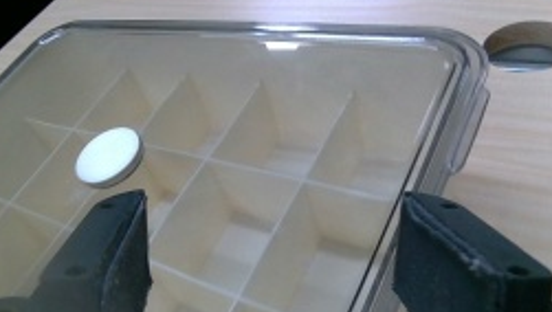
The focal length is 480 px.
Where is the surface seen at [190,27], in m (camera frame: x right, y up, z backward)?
(-0.052, 0.076, -0.287)

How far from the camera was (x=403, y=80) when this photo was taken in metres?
0.235

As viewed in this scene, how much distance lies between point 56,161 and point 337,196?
7.28 inches

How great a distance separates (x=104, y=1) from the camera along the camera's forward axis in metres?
0.557

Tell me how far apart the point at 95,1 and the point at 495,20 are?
0.436 metres

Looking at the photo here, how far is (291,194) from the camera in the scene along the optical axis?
0.234 m

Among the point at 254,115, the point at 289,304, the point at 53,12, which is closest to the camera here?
the point at 289,304

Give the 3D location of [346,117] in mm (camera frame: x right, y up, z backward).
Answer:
(35, 19, -248)

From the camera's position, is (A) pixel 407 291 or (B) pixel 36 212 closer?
(A) pixel 407 291

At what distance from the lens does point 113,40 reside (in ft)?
1.054

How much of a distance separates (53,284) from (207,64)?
0.788 ft

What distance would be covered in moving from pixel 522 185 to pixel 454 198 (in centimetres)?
3.2

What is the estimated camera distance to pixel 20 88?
0.322 m

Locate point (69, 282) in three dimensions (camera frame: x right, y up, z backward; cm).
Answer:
(-3.0, -1.8, -6.6)

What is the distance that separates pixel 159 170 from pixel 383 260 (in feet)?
0.587

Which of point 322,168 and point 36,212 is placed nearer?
point 322,168

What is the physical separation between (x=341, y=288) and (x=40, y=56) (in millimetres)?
260

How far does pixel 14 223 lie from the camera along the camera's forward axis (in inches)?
10.71

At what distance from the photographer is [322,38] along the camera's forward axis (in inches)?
9.60

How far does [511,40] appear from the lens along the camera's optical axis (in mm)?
335

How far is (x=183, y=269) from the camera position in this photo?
0.246 meters

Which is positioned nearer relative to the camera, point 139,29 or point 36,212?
point 36,212

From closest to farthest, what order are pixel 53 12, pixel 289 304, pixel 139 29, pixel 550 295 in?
pixel 550 295
pixel 289 304
pixel 139 29
pixel 53 12
